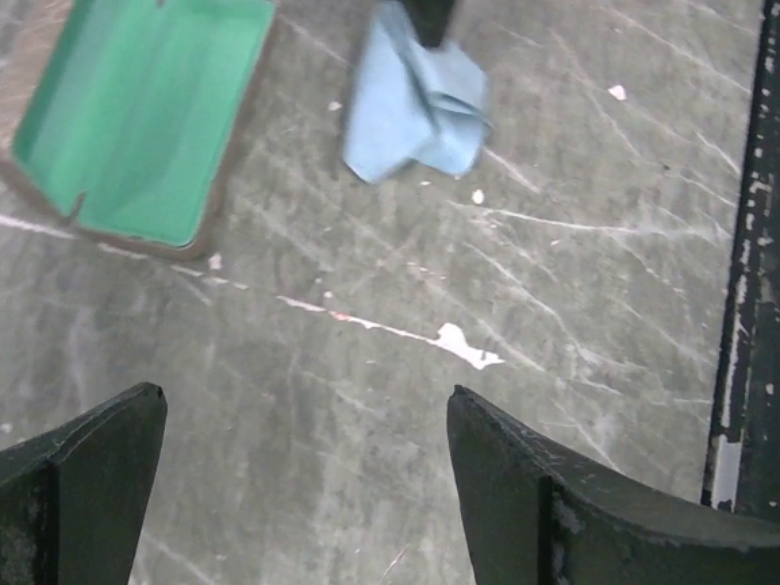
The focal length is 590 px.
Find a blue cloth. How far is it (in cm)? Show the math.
Position in the image: (418, 99)
Edge pixels: (354, 85), (484, 110)
Size in pixels = sqrt((484 - 354)**2 + (110 - 85)**2) = 132 px
Physical size ~ 6.8 cm
Distance = focal length * physical size / size in pixels = 590 * 6.8 / 132 = 30.4 cm
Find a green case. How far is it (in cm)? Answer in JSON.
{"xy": [134, 120], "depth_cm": 32.2}
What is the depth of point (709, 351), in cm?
28.6
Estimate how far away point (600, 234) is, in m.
0.304
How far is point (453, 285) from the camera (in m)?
0.296
